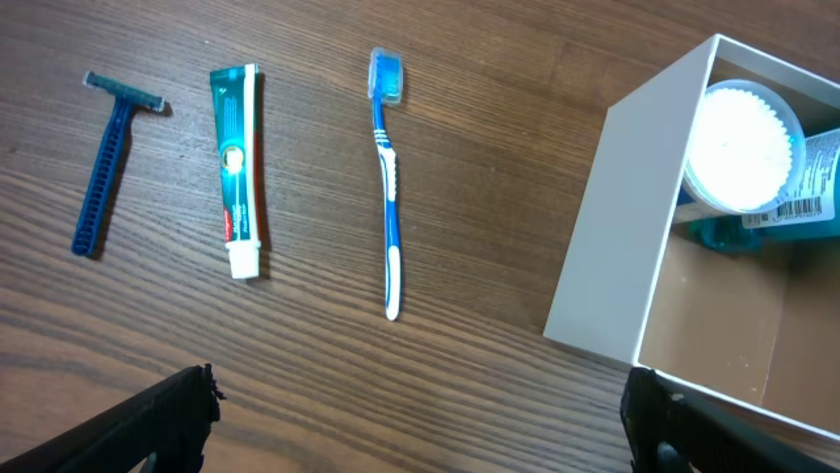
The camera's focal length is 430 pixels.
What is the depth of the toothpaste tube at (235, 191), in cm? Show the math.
True size ≈ 14.2 cm
Endpoints: (234, 67), (237, 278)
Apparent size = sqrt((237 - 234)^2 + (278 - 67)^2) = 211 px
Distance = focal length * true size / apparent size = 430 * 14.2 / 211 = 28.9 cm
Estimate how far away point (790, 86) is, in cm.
24.0
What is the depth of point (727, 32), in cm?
35.0
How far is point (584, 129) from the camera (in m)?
0.323
